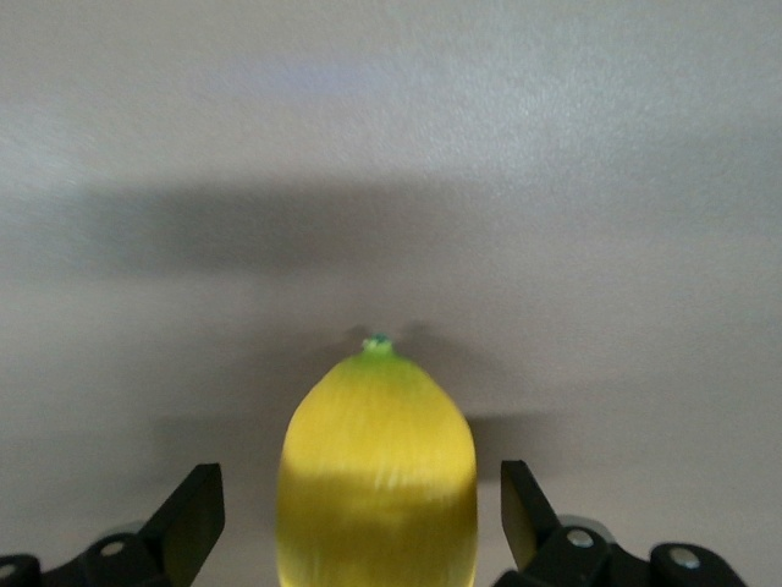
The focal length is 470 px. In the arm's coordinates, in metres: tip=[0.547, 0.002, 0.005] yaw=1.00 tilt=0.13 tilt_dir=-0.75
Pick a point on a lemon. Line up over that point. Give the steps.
Lemon: at (379, 513)
Where the gripper would land: (364, 455)
Gap right in the image ≈ 0.008 m
Gap up in the image ≈ 0.018 m, after correcting for the viewing angle (in raw pixels, the point is below the landing spot)
Image right, in the arm's axes = (cos(yaw), sin(yaw)) = (cos(1.00), sin(1.00)) = (0.540, 0.841)
Image up, in the arm's axes = (-sin(yaw), cos(yaw)) = (-0.841, 0.540)
Move = gap right · image right + gap up · image up = 0.008 · (0.540, 0.841) + 0.018 · (-0.841, 0.540) = (-0.011, 0.016) m
New position = tip + move = (0.547, 0.002) + (-0.011, 0.016) = (0.536, 0.018) m
Distance to move = √((-0.011)² + 0.016²) = 0.019 m
Lined up before the move (within 0.02 m)? 0.019 < 0.02, so yes
